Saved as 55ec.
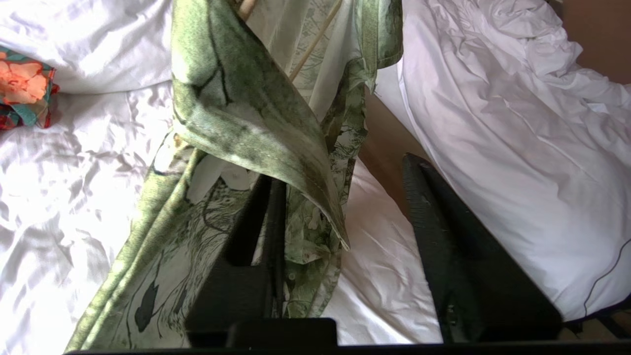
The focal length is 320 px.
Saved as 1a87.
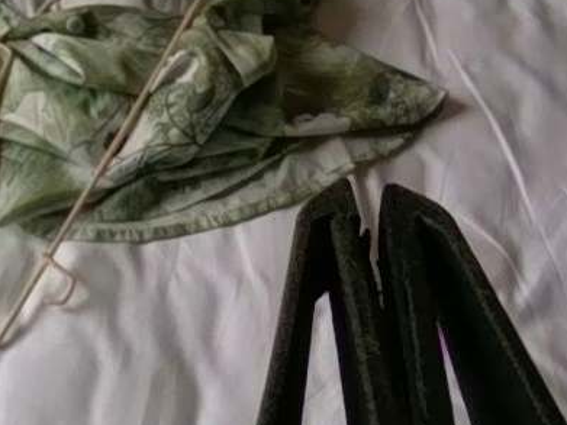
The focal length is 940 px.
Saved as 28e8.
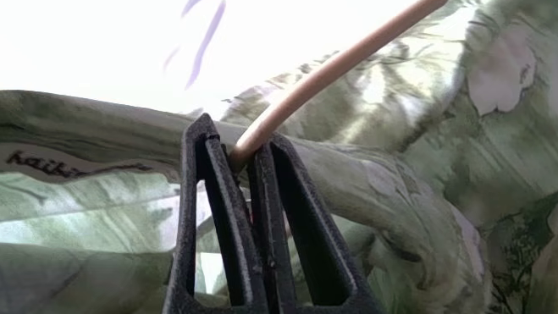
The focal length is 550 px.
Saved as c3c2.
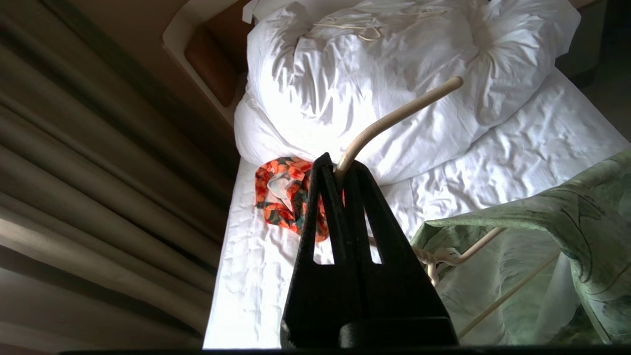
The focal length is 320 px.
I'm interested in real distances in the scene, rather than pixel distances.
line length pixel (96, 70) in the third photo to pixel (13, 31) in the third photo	16 centimeters.
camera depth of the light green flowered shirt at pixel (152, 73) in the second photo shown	65 centimeters.
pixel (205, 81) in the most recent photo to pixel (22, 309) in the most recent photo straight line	112 centimeters.
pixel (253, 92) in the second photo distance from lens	65 centimeters.
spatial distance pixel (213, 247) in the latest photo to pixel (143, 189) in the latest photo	48 centimeters.
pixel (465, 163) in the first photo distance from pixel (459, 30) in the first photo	61 centimeters.
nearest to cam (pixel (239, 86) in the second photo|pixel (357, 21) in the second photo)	Pixel (239, 86) in the second photo.
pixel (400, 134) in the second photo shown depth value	67 centimeters.
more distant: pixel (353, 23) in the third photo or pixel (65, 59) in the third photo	Pixel (65, 59) in the third photo.
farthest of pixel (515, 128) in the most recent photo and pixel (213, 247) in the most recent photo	Pixel (213, 247) in the most recent photo.
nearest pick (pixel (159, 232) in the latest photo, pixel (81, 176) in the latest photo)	Pixel (81, 176) in the latest photo.
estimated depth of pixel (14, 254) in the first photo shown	48 centimeters.
